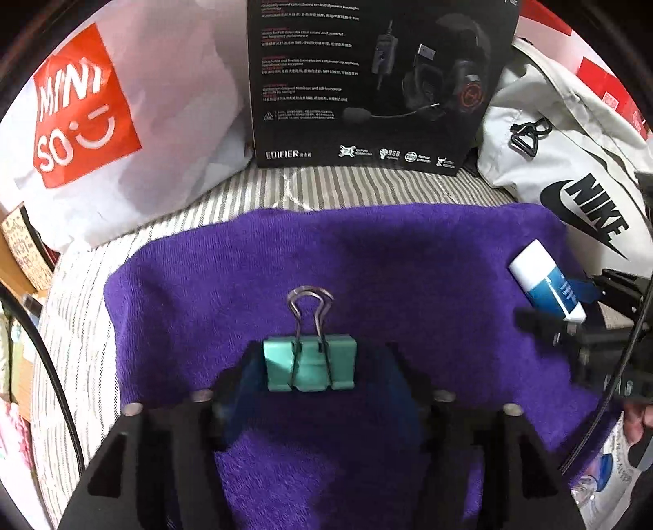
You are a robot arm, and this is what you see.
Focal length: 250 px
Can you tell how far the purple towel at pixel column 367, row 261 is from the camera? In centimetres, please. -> 14.7 cm from the camera.
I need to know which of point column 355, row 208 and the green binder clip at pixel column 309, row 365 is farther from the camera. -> It would be point column 355, row 208.
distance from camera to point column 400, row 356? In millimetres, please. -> Close to 99 mm.
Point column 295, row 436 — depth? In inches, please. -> Somewhere near 4.0 in.
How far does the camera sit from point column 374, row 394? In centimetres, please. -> Approximately 11.5 cm.
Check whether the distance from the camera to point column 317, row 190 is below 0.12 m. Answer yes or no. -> no
